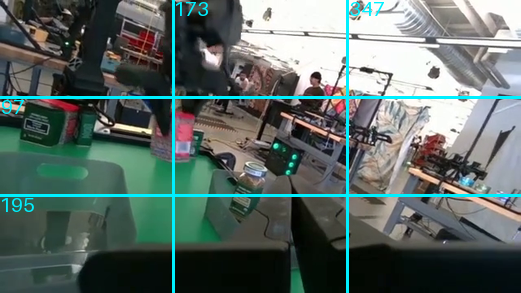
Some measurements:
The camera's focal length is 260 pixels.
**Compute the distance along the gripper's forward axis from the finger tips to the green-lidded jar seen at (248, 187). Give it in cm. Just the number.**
34.2

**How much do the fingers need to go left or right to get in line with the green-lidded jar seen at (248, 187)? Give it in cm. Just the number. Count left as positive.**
3.1

